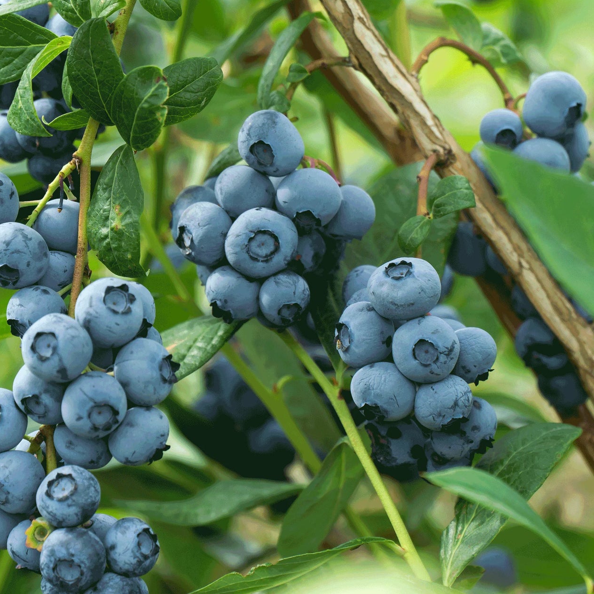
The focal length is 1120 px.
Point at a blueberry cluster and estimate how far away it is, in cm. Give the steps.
Position in the image: (414, 370)
Edge pixels: (379, 267), (446, 466)
Apparent size = √((446 - 379)² + (466 - 267)²) = 210 px
Real size ≈ 4.5 cm
Depth = focal length × real size / apparent size = 1120 × 4.5 / 210 = 24.0 cm
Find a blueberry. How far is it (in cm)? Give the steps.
Position in the image: (405, 288)
Edge pixels: (370, 295), (441, 282)
Apparent size = √((441 - 370)² + (295 - 282)²) = 72 px
Real size ≈ 1.5 cm
Depth = focal length × real size / apparent size = 1120 × 1.5 / 72 = 23.3 cm
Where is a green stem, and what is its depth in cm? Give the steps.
Position in the image: (361, 455)
Edge pixels: (287, 331), (429, 580)
Apparent size = √((429 - 287)² + (580 - 331)²) = 287 px
Real size ≈ 6.3 cm
Depth = focal length × real size / apparent size = 1120 × 6.3 / 287 = 24.6 cm
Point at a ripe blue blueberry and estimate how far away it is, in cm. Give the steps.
Position in the image: (260, 243)
Edge pixels: (227, 260), (294, 226)
Apparent size = √((294 - 227)² + (260 - 226)²) = 75 px
Real size ≈ 1.6 cm
Depth = focal length × real size / apparent size = 1120 × 1.6 / 75 = 23.9 cm
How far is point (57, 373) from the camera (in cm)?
21.0
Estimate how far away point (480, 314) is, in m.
0.382
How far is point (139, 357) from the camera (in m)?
0.218
